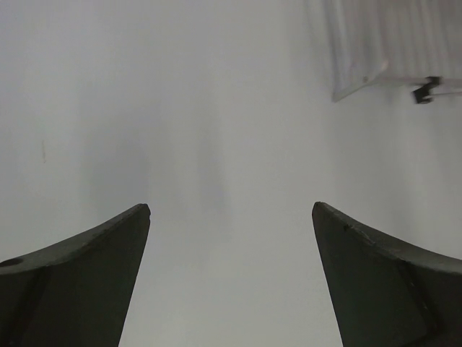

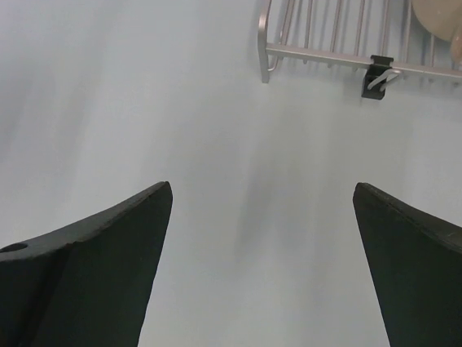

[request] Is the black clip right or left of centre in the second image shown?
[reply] right
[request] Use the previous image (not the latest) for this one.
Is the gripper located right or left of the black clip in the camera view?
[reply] left
